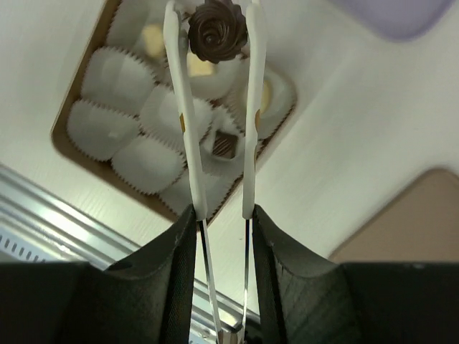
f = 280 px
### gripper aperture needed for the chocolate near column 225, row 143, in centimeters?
Around 2.5 centimeters.

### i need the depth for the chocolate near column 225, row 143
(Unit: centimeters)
Around 30.0 centimeters.

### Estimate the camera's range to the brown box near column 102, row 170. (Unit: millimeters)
Around 300 millimeters.

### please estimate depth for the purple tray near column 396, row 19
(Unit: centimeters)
Around 26.0 centimeters.

